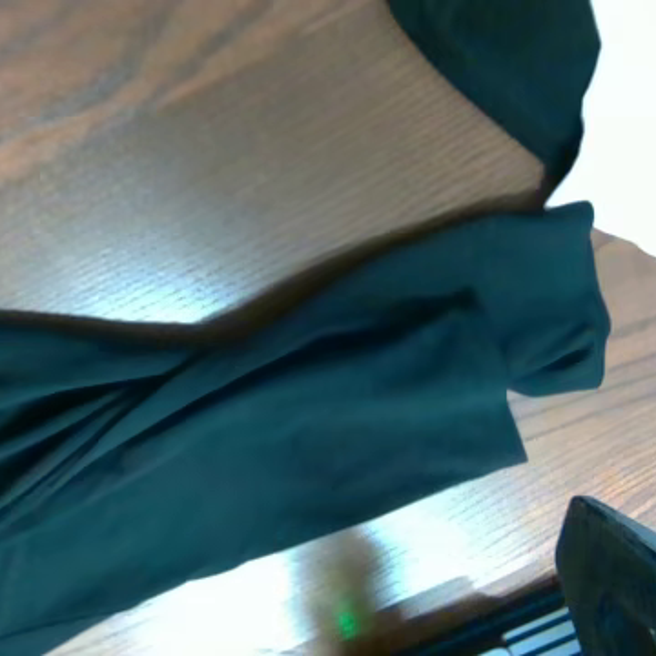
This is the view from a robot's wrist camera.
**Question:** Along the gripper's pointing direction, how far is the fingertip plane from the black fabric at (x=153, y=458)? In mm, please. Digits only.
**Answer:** 186

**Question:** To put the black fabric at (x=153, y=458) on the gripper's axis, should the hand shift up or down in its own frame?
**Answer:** down

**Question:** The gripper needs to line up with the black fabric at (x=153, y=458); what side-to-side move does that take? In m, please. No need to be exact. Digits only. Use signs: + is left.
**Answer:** 0.06

